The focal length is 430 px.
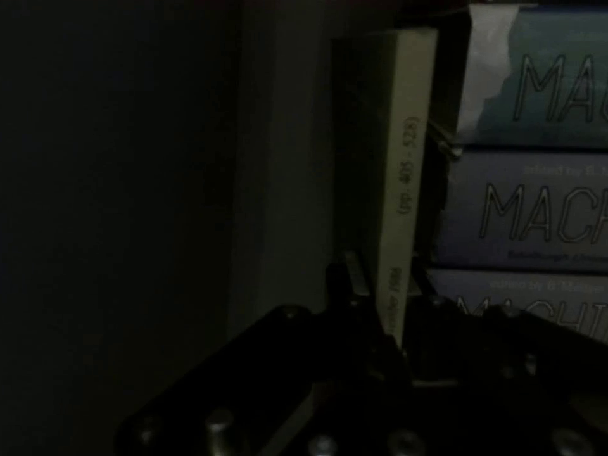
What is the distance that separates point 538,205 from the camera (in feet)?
0.482

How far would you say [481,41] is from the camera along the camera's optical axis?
0.131 m

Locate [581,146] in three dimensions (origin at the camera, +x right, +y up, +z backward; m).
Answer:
(0.091, 0.027, -0.146)

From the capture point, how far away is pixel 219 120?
0.251 metres

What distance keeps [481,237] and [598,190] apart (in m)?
0.039

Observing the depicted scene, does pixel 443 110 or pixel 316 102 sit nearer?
pixel 443 110

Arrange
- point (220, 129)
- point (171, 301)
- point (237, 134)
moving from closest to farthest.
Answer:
point (171, 301) → point (220, 129) → point (237, 134)

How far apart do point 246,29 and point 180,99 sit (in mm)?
133

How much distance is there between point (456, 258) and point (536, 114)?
0.053m

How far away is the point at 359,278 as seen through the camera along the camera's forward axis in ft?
0.468

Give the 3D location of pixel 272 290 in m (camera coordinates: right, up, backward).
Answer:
(-0.025, -0.050, -0.346)

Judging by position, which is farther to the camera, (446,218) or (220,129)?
(220,129)

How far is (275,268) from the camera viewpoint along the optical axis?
0.340m

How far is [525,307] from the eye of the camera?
0.536ft

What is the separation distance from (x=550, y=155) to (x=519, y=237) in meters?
0.029

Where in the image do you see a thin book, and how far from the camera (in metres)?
(406,165), 0.112 metres

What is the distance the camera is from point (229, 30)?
253mm

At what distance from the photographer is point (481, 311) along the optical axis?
165mm
